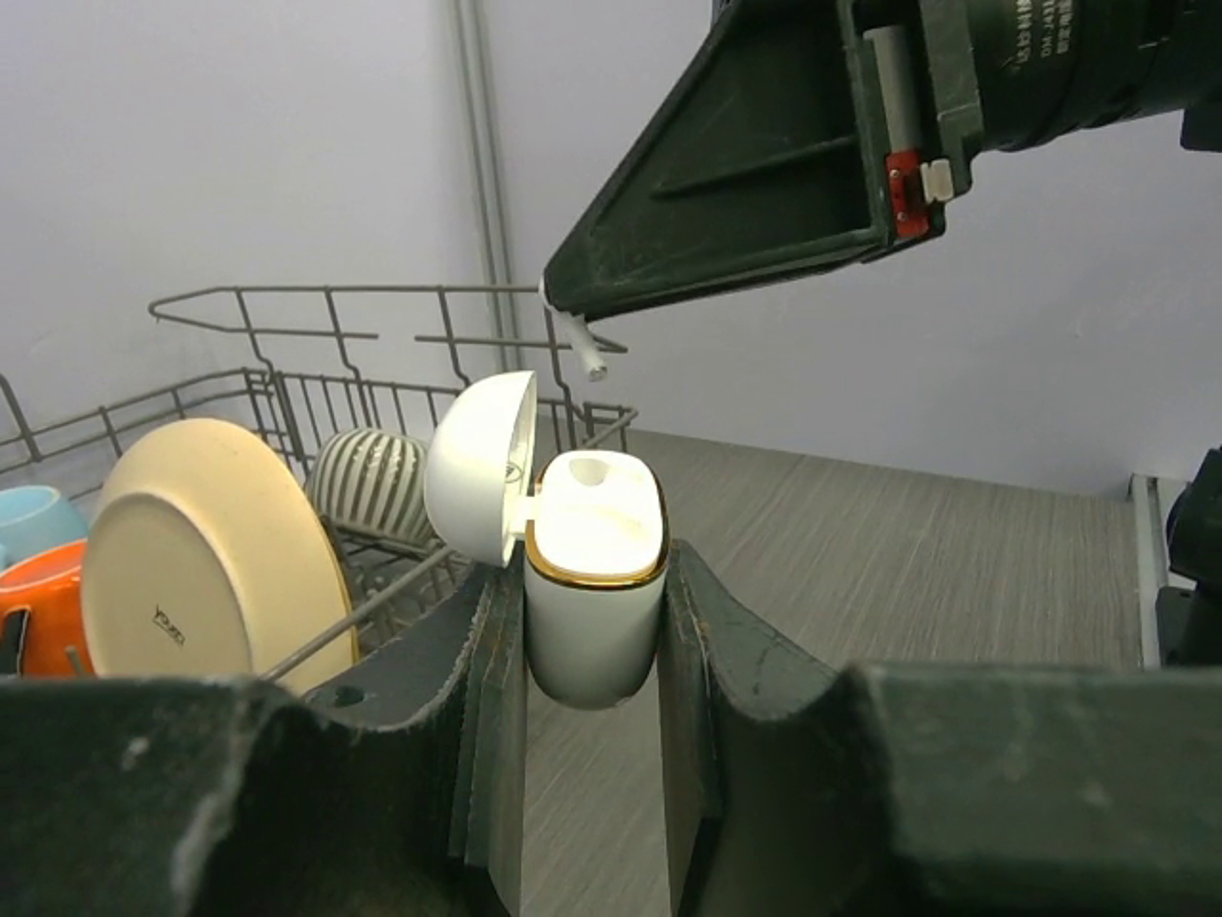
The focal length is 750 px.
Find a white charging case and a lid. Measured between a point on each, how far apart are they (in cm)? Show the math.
White charging case: at (592, 524), depth ≈ 12.0 cm
Lid: at (482, 453), depth ≈ 10.8 cm
Difference in the image plane ≈ 1.9 cm
Depth difference = 12.0 − 10.8 = 1.2 cm
Distance = √(difference in the image plane² + depth difference²) = √(1.9² + 1.2²) = 2.2 cm
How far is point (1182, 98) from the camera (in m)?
0.195
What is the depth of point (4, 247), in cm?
54.4
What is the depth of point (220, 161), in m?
0.663
